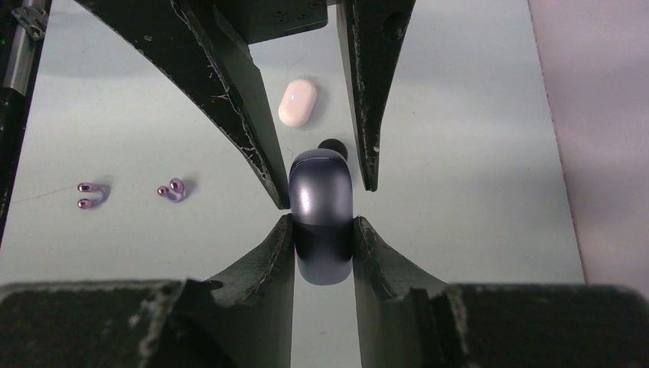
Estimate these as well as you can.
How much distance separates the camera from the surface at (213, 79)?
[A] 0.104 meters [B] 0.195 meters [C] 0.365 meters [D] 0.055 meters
[A] 0.104 meters
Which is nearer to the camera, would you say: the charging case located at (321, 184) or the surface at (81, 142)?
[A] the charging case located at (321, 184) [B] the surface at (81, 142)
[A] the charging case located at (321, 184)
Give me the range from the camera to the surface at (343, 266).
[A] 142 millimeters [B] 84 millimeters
[A] 142 millimeters
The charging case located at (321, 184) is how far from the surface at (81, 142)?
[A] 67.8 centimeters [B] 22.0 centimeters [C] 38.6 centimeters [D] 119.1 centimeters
[C] 38.6 centimeters
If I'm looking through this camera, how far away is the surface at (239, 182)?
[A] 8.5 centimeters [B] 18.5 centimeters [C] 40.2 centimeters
[C] 40.2 centimeters
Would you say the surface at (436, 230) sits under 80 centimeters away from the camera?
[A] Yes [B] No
[A] Yes
